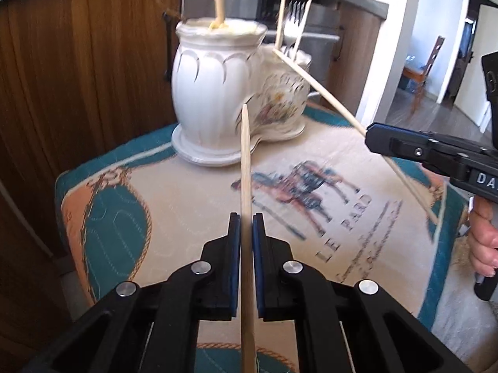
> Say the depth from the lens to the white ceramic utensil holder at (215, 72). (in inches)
approximately 7.6 in
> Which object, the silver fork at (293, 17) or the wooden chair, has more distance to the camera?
the wooden chair
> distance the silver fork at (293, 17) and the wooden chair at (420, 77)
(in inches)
approximately 92.7 in
